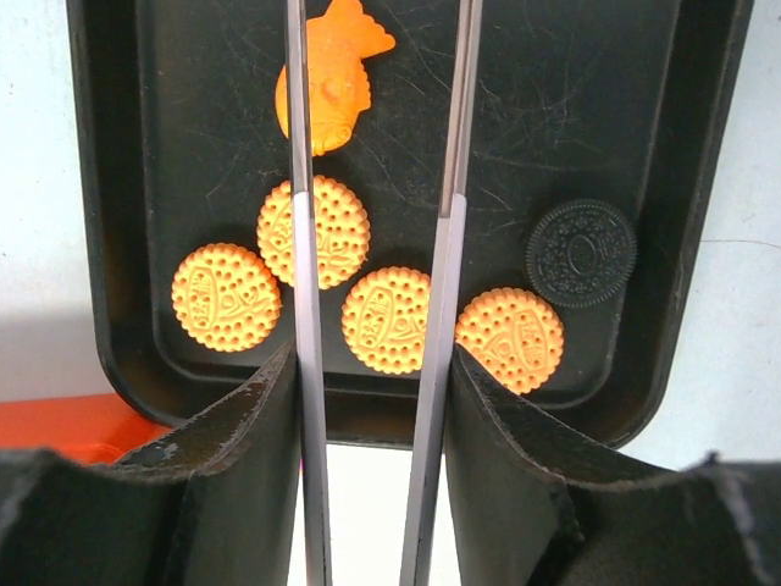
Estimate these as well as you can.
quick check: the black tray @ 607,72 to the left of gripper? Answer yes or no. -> No.
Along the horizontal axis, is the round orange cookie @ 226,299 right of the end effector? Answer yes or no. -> No.
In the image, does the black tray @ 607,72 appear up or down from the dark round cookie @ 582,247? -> Up.
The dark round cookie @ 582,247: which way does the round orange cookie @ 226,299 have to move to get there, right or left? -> Right.
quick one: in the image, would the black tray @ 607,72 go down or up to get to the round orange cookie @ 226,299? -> Down.
